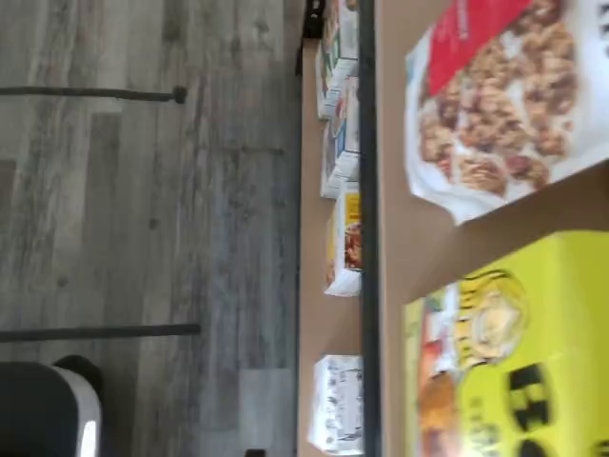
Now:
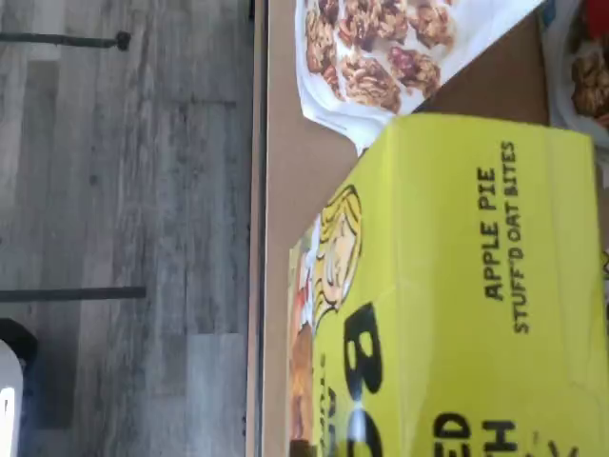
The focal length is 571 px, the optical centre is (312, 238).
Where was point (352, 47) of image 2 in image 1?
[471, 148]
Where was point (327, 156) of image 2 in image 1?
[432, 226]
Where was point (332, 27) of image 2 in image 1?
[451, 130]
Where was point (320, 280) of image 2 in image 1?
[465, 338]
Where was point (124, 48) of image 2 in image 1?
[181, 101]
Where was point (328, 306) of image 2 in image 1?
[481, 360]
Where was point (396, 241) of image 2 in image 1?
[568, 319]
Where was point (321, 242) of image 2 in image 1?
[462, 307]
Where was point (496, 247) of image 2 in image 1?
out of view
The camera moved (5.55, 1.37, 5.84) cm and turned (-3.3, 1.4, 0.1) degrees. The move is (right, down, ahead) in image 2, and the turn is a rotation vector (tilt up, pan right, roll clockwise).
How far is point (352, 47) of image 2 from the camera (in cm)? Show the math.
Same point in image 1: (471, 148)
Lens distortion: small
Without the rotation = (471, 148) rotated by (3.3, -1.4, -0.1) degrees = (458, 114)
Parallax in x = 458 - 352 = 106 px
Pixels from centre = 458 - 312 = 146 px
Depth = (focal length × move right - pixels from centre × move ahead) / parallax = (571 × 5.55 - 146 × 5.84) / 106 = (3169.05 - 852.64) / 106 = 2316.41 / 106 = 21.9 cm
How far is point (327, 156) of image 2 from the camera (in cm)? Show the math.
Same point in image 1: (432, 226)
Lens distortion: small
Without the rotation = (432, 226) rotated by (3.3, -1.4, -0.1) degrees = (418, 193)
Parallax in x = 418 - 327 = 91 px
Pixels from centre = 418 - 312 = 106 px
Depth = (focal length × move right - pixels from centre × move ahead) / parallax = (571 × 5.55 - 106 × 5.84) / 91 = (3169.05 - 619.04) / 91 = 2550.01 / 91 = 28.0 cm
